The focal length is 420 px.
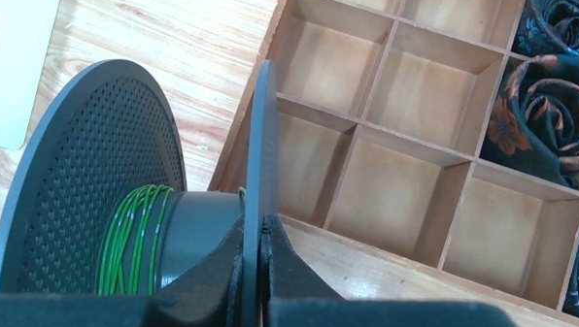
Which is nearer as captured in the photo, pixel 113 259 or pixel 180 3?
pixel 113 259

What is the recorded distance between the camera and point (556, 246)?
31.3 cm

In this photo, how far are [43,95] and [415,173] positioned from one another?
326mm

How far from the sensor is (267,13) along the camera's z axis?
1.206ft

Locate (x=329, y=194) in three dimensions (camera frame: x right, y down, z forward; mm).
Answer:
(32, 25, 337)

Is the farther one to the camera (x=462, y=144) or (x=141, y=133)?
(x=462, y=144)

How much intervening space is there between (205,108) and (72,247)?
9.20 inches

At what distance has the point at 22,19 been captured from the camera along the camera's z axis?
1.201ft

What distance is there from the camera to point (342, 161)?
1.061 feet

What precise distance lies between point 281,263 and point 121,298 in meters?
0.068

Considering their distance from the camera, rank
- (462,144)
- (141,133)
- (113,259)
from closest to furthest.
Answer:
(113,259) < (141,133) < (462,144)

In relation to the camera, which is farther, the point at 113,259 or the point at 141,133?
the point at 141,133

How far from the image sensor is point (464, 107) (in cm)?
35.1

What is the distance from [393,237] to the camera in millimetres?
338

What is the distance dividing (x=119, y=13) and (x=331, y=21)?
18.8 cm

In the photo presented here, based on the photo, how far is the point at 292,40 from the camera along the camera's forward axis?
35.9cm

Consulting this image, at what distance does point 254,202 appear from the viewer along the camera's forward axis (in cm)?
11.2

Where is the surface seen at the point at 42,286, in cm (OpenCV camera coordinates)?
(-7.2, 3.6, 11.8)

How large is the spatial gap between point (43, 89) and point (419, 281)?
359mm

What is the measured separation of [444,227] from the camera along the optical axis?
305 mm

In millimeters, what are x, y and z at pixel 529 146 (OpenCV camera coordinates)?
(155, -11, 272)

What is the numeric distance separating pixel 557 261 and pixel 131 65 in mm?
313

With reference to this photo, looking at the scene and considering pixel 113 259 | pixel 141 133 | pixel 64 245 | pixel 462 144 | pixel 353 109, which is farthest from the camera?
pixel 353 109
